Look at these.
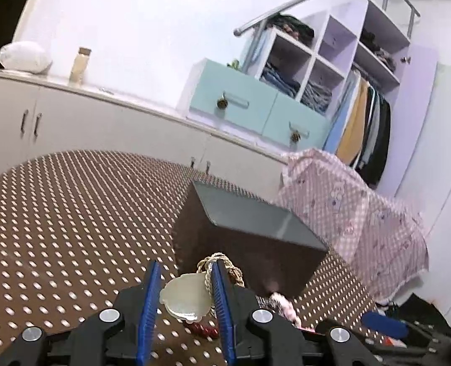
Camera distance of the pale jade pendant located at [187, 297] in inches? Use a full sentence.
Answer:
The camera sees the pale jade pendant located at [187, 297] at a depth of 4.5 inches.
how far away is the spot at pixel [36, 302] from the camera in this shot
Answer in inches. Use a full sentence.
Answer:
The spot at pixel [36, 302] is at a depth of 4.7 inches.
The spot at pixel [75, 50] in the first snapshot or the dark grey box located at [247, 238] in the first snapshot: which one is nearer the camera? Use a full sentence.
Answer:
In the depth comparison of the spot at pixel [75, 50] in the first snapshot and the dark grey box located at [247, 238] in the first snapshot, the closer one is the dark grey box located at [247, 238] in the first snapshot.
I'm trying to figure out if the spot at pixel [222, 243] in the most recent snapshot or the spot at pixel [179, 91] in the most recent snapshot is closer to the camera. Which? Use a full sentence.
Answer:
Measured from the camera, the closer of the spot at pixel [222, 243] in the most recent snapshot and the spot at pixel [179, 91] in the most recent snapshot is the spot at pixel [222, 243] in the most recent snapshot.
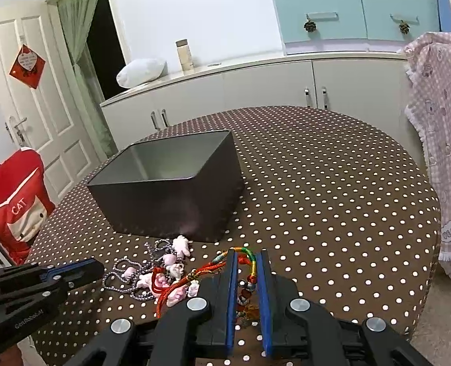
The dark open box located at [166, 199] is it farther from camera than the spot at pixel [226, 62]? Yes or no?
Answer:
No
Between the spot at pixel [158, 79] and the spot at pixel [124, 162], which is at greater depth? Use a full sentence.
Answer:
Comparing the spot at pixel [124, 162] and the spot at pixel [158, 79], the more distant object is the spot at pixel [158, 79].
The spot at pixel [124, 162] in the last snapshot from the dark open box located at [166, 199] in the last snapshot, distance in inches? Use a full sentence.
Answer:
The Euclidean distance from the spot at pixel [124, 162] in the last snapshot to the dark open box located at [166, 199] in the last snapshot measures 4.8 inches.
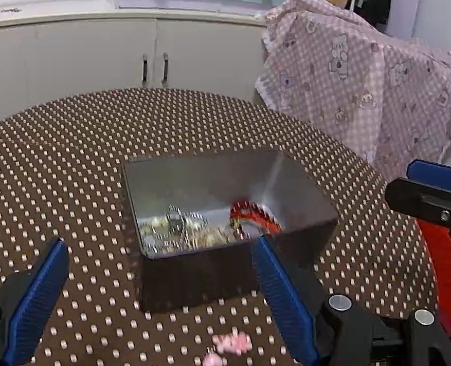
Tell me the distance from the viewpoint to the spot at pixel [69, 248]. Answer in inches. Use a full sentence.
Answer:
The estimated depth of the spot at pixel [69, 248] from the camera is 8.9 inches.
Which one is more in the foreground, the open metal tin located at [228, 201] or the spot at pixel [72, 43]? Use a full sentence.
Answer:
Out of the open metal tin located at [228, 201] and the spot at pixel [72, 43], closest to the camera is the open metal tin located at [228, 201].
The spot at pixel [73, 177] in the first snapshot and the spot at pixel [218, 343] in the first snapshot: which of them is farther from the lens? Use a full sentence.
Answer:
Of the spot at pixel [73, 177] in the first snapshot and the spot at pixel [218, 343] in the first snapshot, the camera is farther from the spot at pixel [73, 177] in the first snapshot.
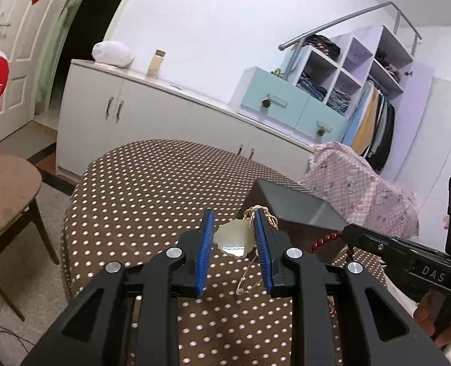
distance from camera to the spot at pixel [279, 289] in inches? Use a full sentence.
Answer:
From the viewpoint of this photo, the spot at pixel [279, 289] is 2.6 inches away.
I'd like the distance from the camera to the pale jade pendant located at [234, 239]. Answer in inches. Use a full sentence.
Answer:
The z-distance from the camera to the pale jade pendant located at [234, 239] is 4.8 inches.
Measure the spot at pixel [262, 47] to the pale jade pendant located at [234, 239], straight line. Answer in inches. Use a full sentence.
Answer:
Measured in 3D, the distance from the spot at pixel [262, 47] to the pale jade pendant located at [234, 239] is 59.1 inches.
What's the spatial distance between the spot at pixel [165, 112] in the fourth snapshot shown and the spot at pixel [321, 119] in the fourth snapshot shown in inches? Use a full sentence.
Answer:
The spot at pixel [321, 119] in the fourth snapshot shown lies at a distance from the spot at pixel [165, 112] in the fourth snapshot shown of about 36.4 inches.
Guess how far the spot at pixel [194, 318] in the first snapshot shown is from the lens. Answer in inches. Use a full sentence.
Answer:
Measured from the camera, the spot at pixel [194, 318] in the first snapshot shown is 4.2 inches away.
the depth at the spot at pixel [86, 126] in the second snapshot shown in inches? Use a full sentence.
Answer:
Relative to the camera, the spot at pixel [86, 126] in the second snapshot shown sits at a depth of 82.8 inches.
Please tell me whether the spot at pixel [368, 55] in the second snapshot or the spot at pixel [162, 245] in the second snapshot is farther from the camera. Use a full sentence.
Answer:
Comparing the spot at pixel [368, 55] in the second snapshot with the spot at pixel [162, 245] in the second snapshot, the object at greater depth is the spot at pixel [368, 55] in the second snapshot.
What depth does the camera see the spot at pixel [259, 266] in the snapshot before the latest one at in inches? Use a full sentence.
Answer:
In camera coordinates, the spot at pixel [259, 266] in the snapshot before the latest one has a depth of 4.5 inches.
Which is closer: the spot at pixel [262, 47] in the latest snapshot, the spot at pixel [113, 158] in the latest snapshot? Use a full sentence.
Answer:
For the spot at pixel [262, 47] in the latest snapshot versus the spot at pixel [113, 158] in the latest snapshot, closer to the camera is the spot at pixel [113, 158] in the latest snapshot.
